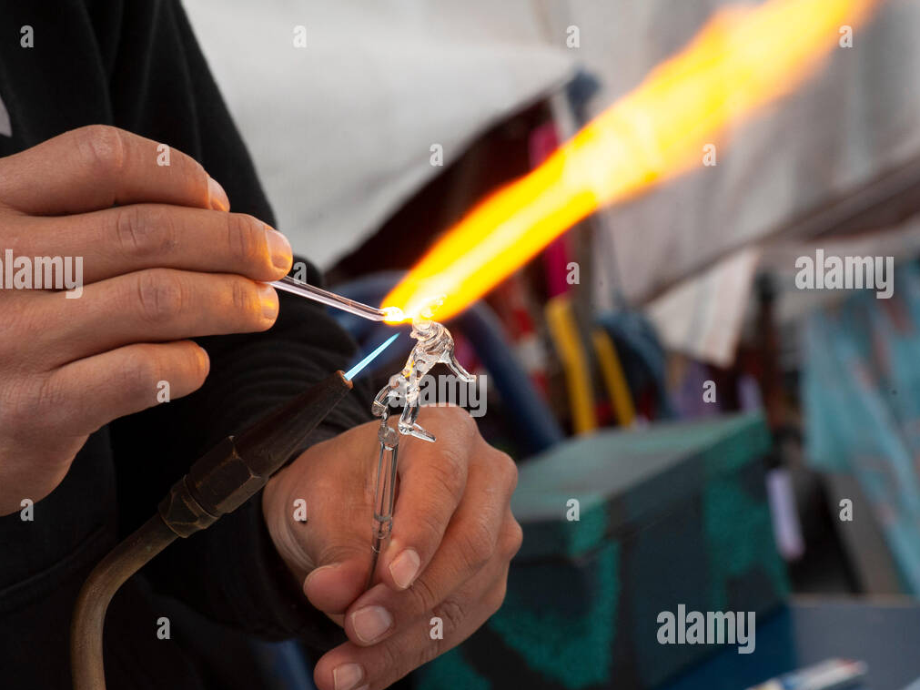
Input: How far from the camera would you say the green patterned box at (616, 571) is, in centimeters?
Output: 89.1cm.
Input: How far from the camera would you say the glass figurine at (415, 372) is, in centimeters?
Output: 50.6cm.
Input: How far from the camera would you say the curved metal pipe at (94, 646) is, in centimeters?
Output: 53.1cm.
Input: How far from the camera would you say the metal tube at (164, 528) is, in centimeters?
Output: 50.8cm.
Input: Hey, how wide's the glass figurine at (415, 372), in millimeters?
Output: 22mm.
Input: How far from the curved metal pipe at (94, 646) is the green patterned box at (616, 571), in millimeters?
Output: 419mm.
